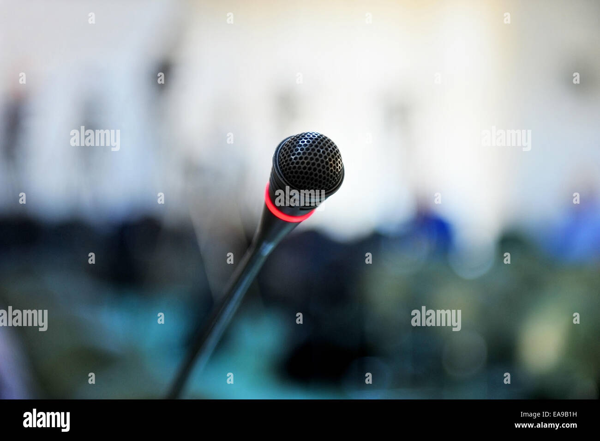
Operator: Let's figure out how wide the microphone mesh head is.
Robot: 2.8 centimeters
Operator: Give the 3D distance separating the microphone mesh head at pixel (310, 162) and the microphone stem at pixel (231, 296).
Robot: 9.7 centimeters
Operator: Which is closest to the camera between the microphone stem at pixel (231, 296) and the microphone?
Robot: the microphone
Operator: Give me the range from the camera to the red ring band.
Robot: 21.7 centimeters
